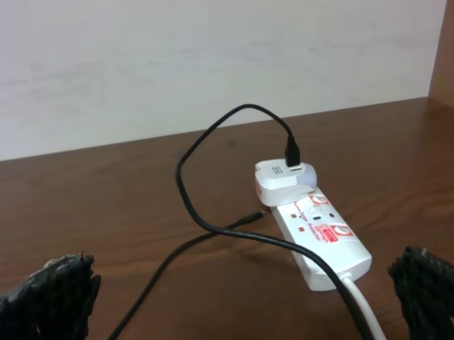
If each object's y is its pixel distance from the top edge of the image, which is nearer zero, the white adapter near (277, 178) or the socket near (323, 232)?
the white adapter

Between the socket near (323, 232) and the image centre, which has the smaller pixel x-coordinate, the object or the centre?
the centre

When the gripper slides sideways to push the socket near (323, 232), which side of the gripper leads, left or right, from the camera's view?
right

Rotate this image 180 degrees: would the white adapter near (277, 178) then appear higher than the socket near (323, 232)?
no

